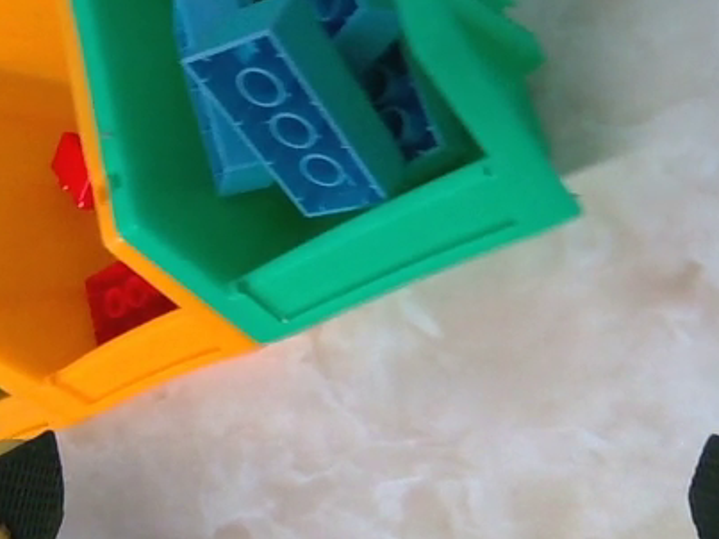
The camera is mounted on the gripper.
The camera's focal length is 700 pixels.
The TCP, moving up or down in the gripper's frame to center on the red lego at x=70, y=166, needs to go 4.7cm down.
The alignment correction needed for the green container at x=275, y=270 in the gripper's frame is 2.9cm left and 4.0cm down.
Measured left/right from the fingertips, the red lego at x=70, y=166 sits 13.5cm left.
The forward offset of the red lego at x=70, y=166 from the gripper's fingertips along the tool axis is 22.5cm.
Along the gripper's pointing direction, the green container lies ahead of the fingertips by 12.1cm.
